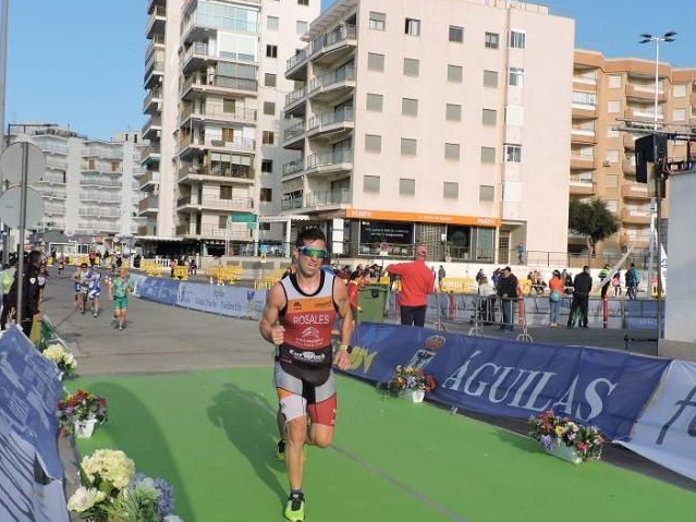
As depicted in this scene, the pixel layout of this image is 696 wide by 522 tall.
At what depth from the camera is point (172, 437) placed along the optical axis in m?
8.21

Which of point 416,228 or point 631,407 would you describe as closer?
point 631,407

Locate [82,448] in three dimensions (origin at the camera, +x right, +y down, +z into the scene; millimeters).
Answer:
(-2623, 1852, 7638)

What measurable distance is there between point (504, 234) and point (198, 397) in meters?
49.2

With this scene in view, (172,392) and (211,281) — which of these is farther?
(211,281)

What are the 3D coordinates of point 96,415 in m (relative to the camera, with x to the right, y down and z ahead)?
(-2.64, 1.62, 8.11)

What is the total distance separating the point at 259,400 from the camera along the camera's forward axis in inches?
413

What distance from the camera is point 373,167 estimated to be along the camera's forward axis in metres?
53.0

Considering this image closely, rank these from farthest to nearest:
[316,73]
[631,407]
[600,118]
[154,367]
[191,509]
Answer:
[600,118], [316,73], [154,367], [631,407], [191,509]

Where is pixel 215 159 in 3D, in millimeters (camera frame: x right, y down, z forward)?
(-12280, -9381, 71340)

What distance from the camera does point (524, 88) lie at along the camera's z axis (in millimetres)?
56850

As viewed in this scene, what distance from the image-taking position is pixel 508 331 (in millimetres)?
21826

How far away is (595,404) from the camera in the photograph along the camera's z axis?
7.94 meters

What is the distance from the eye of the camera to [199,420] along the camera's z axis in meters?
9.12

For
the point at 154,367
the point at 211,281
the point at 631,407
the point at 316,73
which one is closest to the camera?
the point at 631,407

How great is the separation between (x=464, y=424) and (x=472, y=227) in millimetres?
47344

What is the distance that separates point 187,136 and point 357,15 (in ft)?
90.4

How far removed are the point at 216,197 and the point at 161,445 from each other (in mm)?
65013

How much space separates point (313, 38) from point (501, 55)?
1595 centimetres

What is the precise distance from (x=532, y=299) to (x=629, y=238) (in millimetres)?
55915

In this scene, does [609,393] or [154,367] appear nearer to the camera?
[609,393]

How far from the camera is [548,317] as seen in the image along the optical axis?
25.4 metres

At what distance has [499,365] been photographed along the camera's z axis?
9.59 meters
